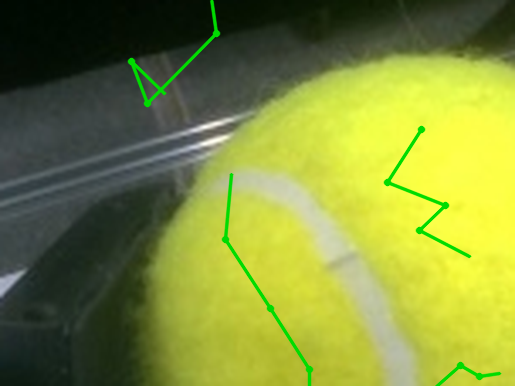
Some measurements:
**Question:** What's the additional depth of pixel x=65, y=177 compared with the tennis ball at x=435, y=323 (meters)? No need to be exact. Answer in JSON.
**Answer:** {"estimate_m": 1.2}

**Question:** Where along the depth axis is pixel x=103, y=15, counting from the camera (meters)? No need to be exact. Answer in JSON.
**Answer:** {"estimate_m": 1.2}

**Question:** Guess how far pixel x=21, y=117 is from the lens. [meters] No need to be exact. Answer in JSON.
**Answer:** {"estimate_m": 1.4}

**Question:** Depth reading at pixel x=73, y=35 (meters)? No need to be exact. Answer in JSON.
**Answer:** {"estimate_m": 1.2}

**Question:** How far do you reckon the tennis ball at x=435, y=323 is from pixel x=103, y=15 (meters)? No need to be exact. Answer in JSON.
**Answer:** {"estimate_m": 1.2}

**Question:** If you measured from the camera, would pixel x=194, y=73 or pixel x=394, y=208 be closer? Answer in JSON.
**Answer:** {"estimate": "pixel x=394, y=208"}

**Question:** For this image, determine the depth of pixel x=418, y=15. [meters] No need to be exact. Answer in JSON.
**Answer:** {"estimate_m": 1.5}

